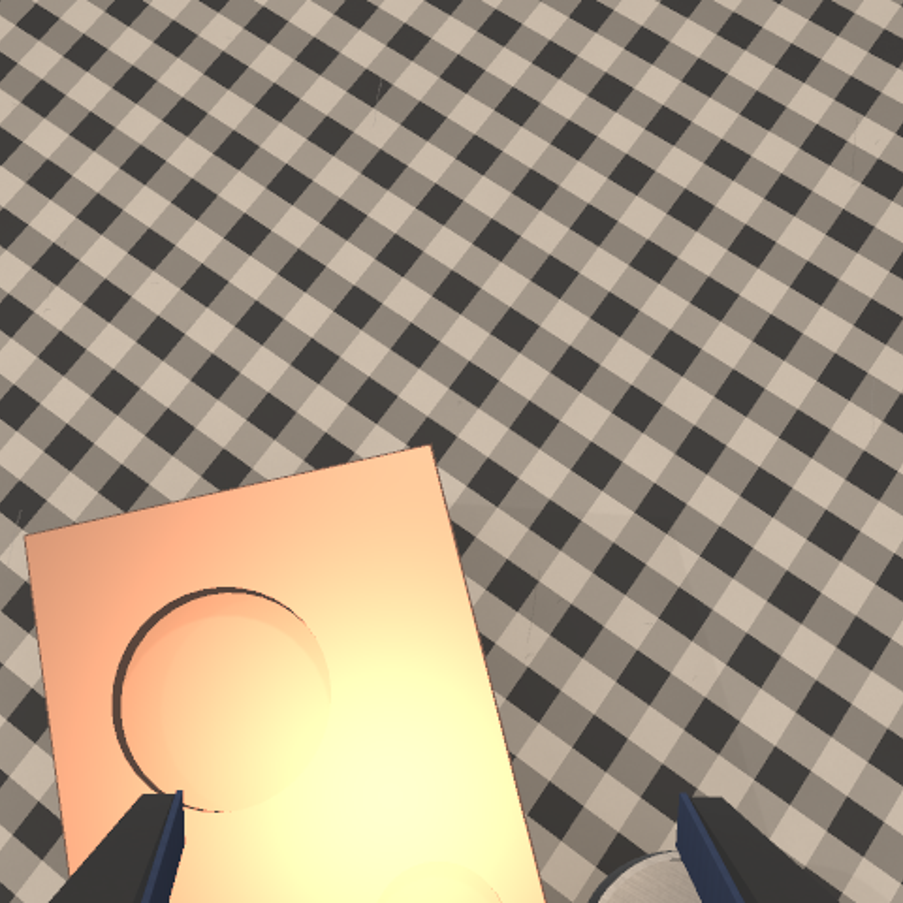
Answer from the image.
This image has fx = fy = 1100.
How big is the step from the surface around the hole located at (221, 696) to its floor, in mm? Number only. 7
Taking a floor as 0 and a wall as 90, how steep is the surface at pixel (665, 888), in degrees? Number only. 0
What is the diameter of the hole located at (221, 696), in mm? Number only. 42
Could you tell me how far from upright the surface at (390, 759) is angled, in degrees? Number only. 90
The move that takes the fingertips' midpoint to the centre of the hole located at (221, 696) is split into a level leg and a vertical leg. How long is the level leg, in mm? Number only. 44
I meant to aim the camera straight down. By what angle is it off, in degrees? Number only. 17
